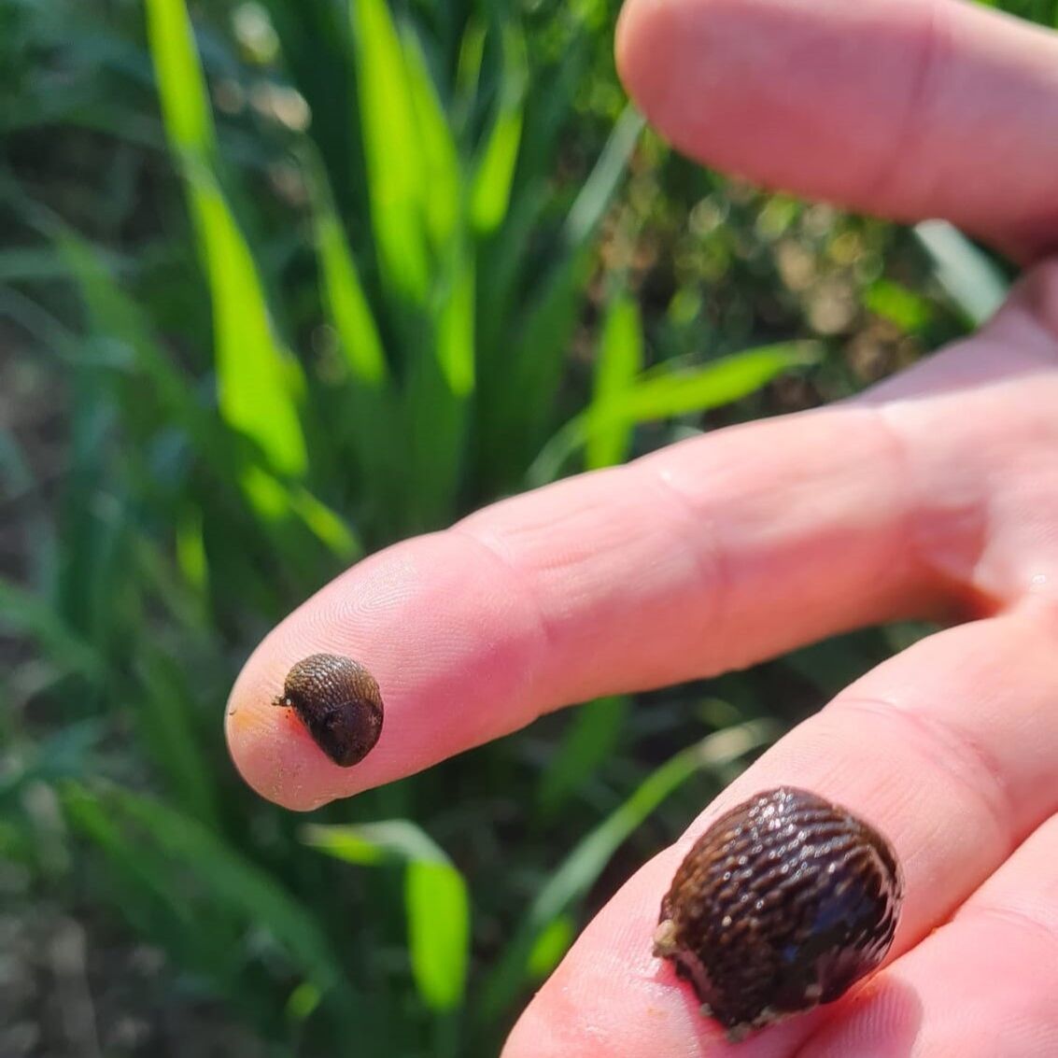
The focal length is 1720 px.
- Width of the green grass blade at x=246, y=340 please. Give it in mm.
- 13 mm
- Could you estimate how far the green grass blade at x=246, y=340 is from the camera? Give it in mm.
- 348 mm
